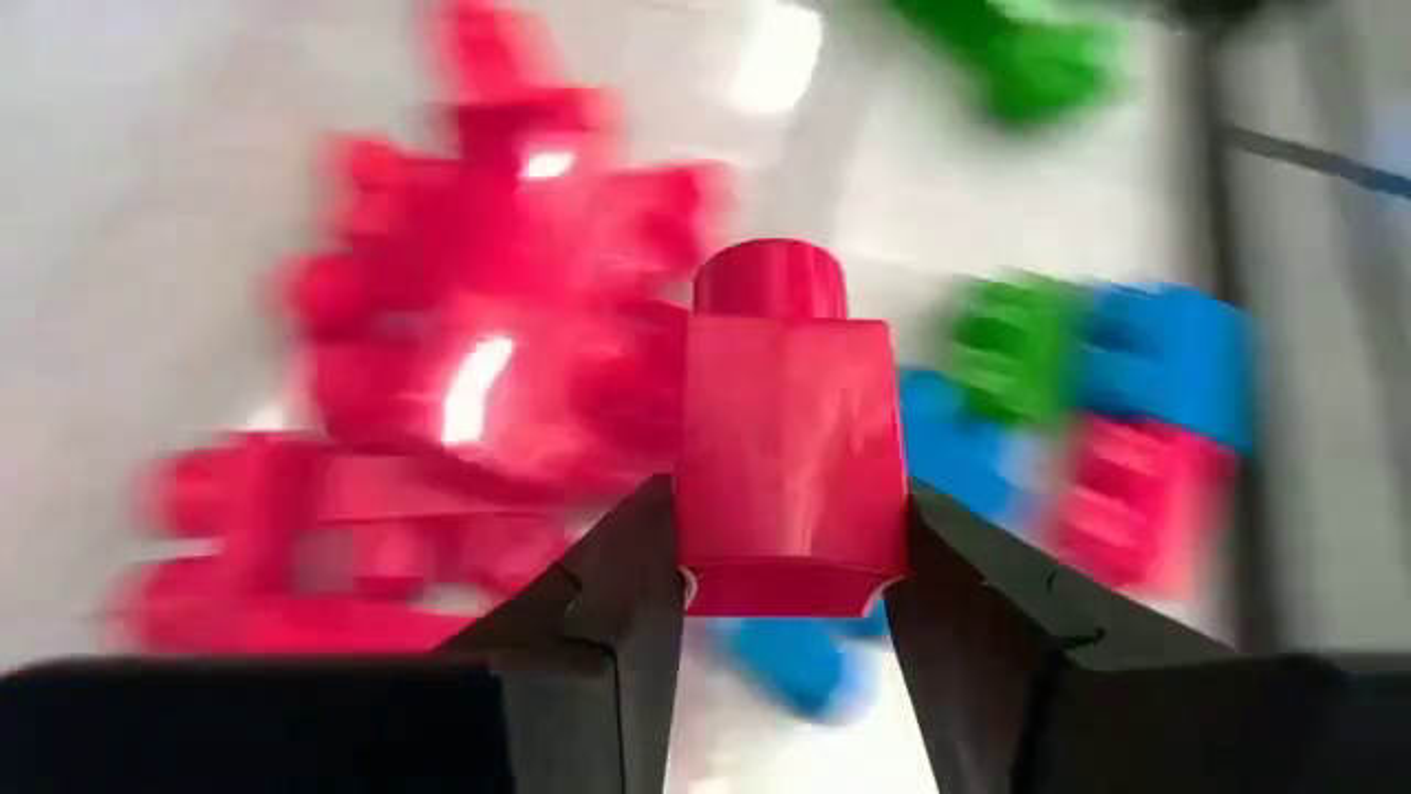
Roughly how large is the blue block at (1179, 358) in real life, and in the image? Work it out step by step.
Real size ≈ 6.4 cm
Edges: (1084, 333), (1246, 377)
Size in pixels = sqrt((1246 - 1084)^2 + (377 - 333)^2) = 168 px
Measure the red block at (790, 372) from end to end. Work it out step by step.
Real size ≈ 5.7 cm
Edges: (790, 241), (790, 614)
Size in pixels = 614 - 241 = 373 px
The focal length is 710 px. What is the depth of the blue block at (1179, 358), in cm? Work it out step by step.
Depth = focal length * real size / size in pixels = 710 * 6.4 / 168 = 27.0 cm
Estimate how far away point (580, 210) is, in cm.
21.5
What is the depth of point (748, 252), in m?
0.114
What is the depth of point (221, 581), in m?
0.173
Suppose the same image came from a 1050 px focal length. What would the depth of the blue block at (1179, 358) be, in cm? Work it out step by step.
Depth = focal length * real size / size in pixels = 1050 * 6.4 / 168 = 40.0 cm
